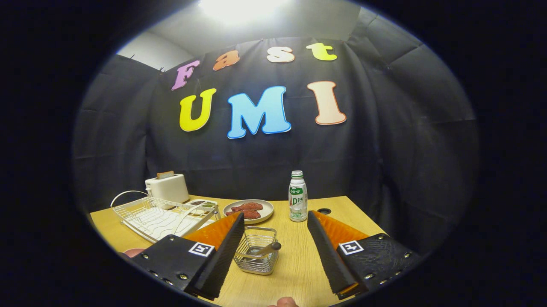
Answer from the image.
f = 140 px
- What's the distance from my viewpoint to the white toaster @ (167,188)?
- Depth: 48.4 centimeters.
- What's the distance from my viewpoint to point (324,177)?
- Depth: 64.5 centimeters.
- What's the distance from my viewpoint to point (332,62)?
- Depth: 61.2 centimeters.
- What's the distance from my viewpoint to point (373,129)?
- Depth: 59.3 centimeters.
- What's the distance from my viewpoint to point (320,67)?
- Depth: 62.6 centimeters.
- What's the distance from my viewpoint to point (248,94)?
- Depth: 68.7 centimeters.
